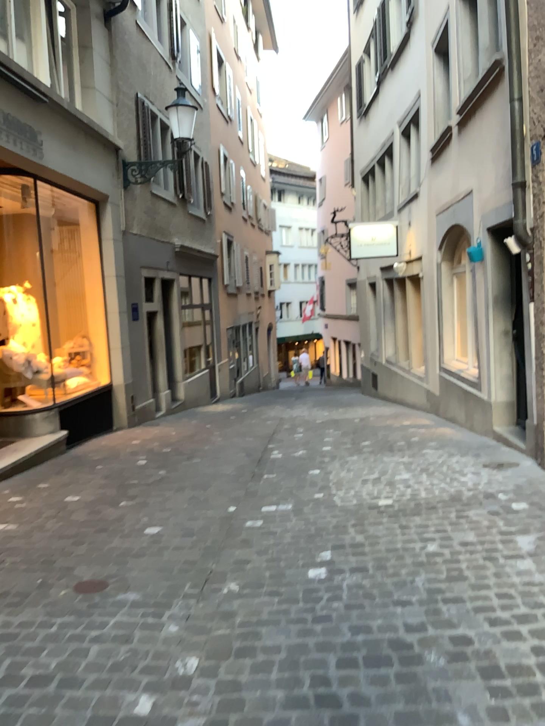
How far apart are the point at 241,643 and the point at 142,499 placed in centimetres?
239

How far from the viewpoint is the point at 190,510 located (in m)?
4.41

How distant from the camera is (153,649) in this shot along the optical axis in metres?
2.49

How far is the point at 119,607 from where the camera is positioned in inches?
113

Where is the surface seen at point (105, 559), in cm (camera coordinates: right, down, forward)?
(-96, 117, 348)

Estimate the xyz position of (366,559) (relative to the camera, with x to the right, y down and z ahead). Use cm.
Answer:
(52, 111, 330)

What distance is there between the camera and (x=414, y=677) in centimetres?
219

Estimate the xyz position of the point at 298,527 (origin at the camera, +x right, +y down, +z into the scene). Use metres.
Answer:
(0.17, 1.12, 3.92)

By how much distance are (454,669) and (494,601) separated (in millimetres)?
587

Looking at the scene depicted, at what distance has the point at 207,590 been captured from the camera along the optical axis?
3041 millimetres

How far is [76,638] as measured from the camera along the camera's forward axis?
8.48 ft

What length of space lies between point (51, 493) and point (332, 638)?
3.16 meters

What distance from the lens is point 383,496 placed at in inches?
174

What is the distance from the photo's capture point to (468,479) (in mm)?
4621

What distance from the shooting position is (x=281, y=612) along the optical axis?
2750 millimetres
